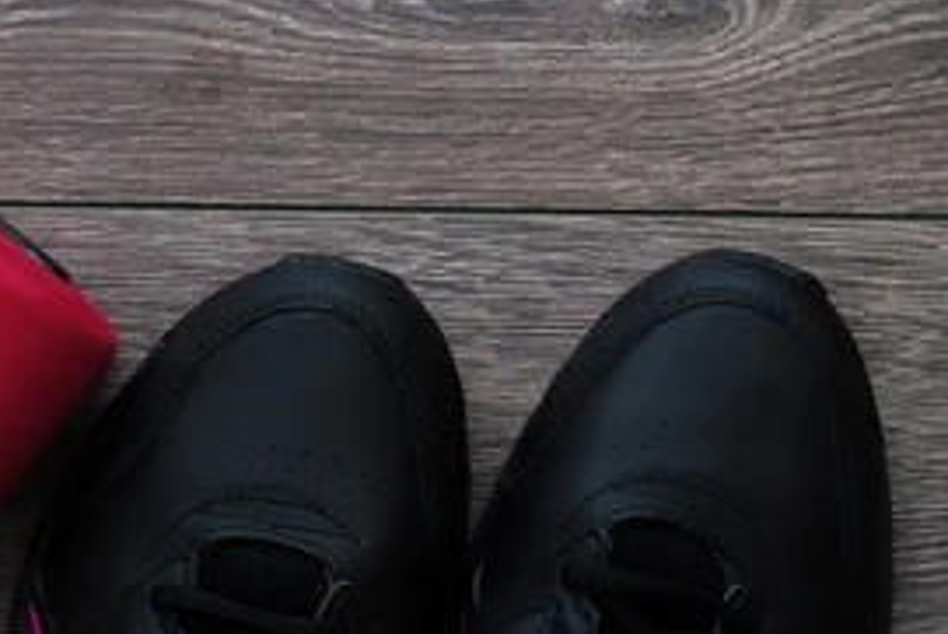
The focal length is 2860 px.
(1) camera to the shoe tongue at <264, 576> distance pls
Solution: About 71.4 centimeters.
